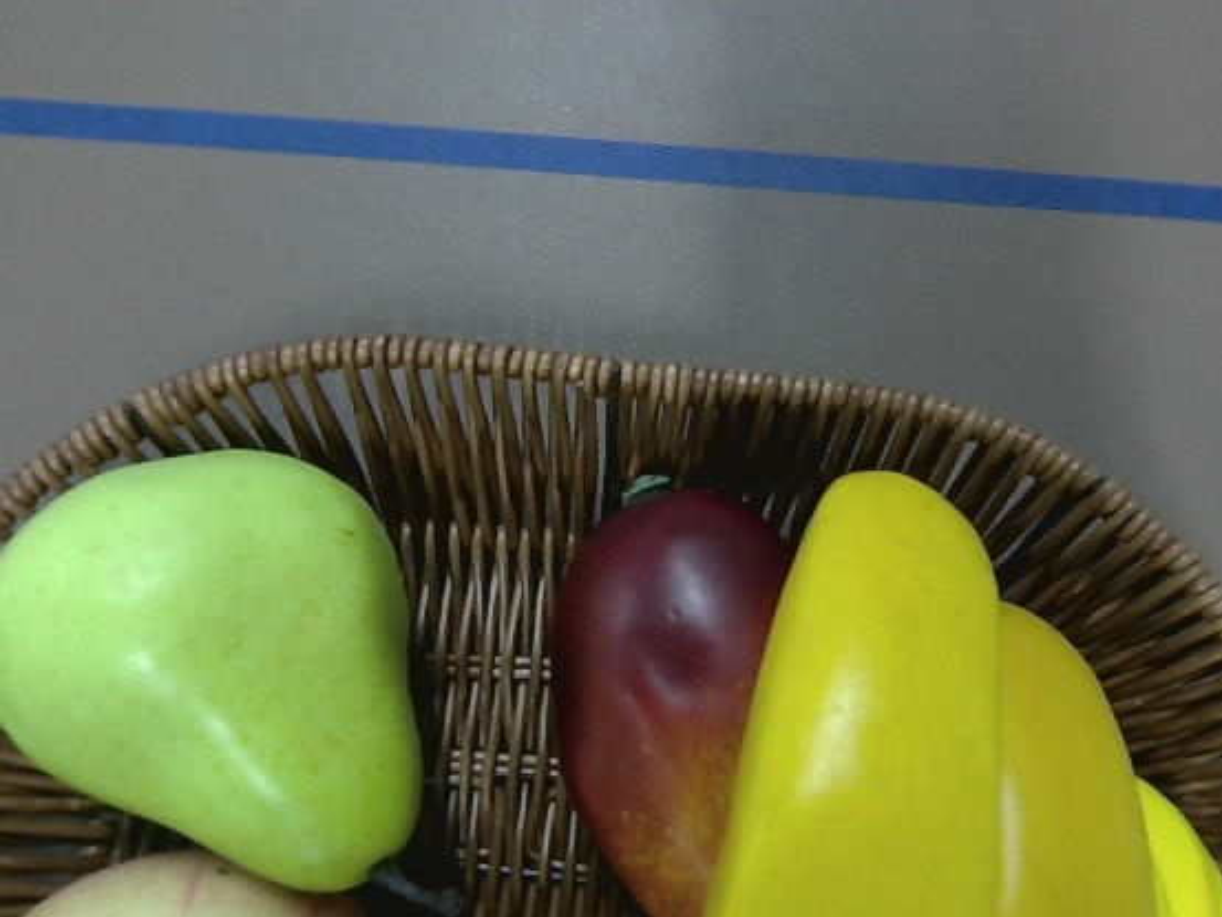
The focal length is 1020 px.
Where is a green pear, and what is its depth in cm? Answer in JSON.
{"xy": [204, 606], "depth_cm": 18.0}
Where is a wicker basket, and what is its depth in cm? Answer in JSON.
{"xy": [489, 451], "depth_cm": 23.0}
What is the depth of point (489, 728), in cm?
24.3
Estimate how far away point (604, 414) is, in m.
0.22
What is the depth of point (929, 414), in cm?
20.9
